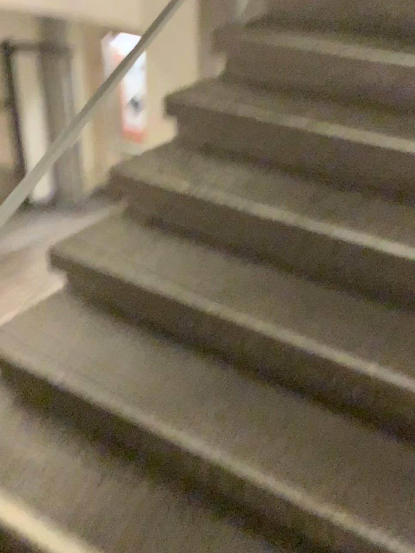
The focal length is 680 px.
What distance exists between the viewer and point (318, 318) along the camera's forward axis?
1699 mm

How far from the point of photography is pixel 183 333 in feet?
5.93

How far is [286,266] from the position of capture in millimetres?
1840

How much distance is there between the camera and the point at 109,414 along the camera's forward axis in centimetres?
168

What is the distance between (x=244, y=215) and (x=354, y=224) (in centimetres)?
31

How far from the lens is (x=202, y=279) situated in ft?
6.06

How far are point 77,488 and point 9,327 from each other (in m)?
0.52

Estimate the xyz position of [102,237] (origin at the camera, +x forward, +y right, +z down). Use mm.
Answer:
(2076, -315, -119)

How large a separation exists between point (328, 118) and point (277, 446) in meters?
1.02

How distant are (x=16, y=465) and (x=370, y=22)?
1.76 m

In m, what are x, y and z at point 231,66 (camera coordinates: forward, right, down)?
(2.49, 0.09, -0.78)

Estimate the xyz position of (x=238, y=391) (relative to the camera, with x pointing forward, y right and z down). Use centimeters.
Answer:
(167, 8, 28)

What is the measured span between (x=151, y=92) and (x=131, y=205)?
1.78 m

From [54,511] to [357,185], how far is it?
3.85 ft

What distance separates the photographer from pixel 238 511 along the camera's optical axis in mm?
1521

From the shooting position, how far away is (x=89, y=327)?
1921 mm

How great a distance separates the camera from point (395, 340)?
5.40ft

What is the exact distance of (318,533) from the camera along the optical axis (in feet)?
4.77
